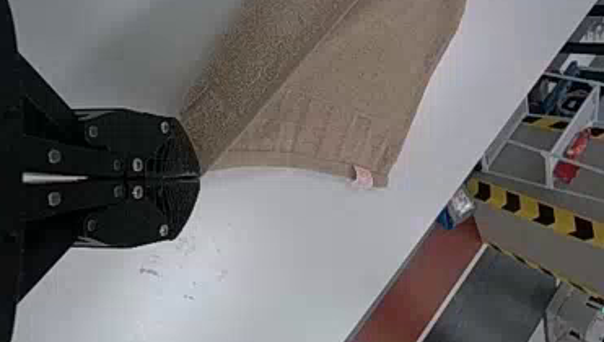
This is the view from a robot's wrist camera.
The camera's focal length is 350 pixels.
(1) Looking at this photo, is the towel at 326,105 farther from the camera than pixel 492,152? Yes or no?
Solution: No.
(2) Estimate the distance that separates the towel at 326,105 and pixel 464,215. Report lengths in inches. Tell me briefly.
Solution: 82.2 inches
(3) Find the depth of pixel 231,274. Report lengths in inches. Tell me briefly.
Solution: Close to 13.8 inches.
(4) Distance of pixel 222,33 from the lens? Report lengths in inches. Tell me briefly.
Solution: Looks like 11.5 inches.
(5) Depth of pixel 471,116 from the viewer? Report lengths in inches. Tell me briefly.
Solution: Estimated at 20.4 inches.
